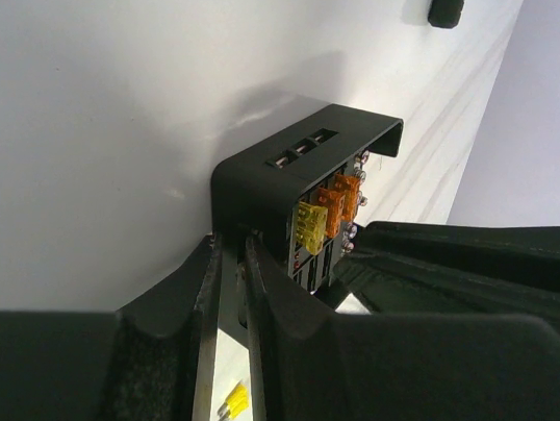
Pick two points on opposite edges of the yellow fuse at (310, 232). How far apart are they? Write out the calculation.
Real size: about 1.7 cm
Opposite edges: (308, 251), (313, 205)
Size in pixels = sqrt((313 - 308)^2 + (251 - 205)^2) = 46 px
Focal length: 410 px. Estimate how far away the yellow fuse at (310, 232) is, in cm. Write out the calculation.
Depth = focal length * real size / size in pixels = 410 * 1.7 / 46 = 15.2 cm
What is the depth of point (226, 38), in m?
0.124
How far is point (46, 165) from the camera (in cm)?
9.4
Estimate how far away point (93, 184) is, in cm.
10.6
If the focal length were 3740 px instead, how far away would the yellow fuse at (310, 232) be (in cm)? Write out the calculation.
Depth = focal length * real size / size in pixels = 3740 * 1.7 / 46 = 138.2 cm
